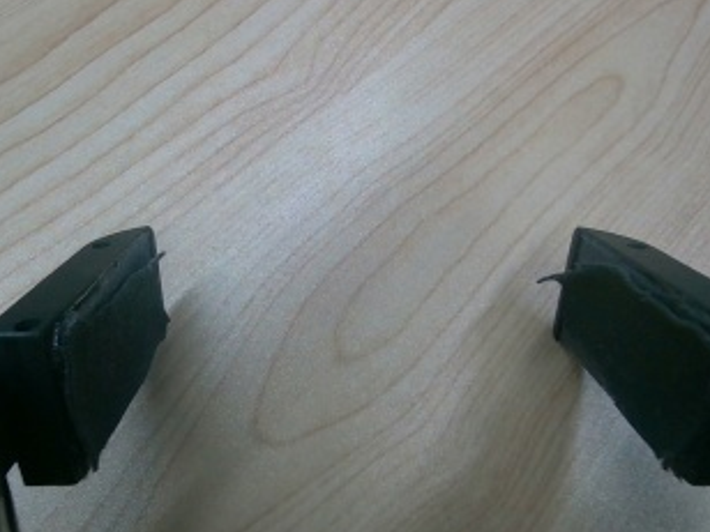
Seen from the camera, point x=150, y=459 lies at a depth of nine centimetres.
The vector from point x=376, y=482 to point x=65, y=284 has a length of six centimetres.
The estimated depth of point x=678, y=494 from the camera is nine centimetres.
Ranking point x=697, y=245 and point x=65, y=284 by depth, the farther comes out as point x=697, y=245.
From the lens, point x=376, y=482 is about nine centimetres away.
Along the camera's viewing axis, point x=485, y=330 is ten centimetres out.
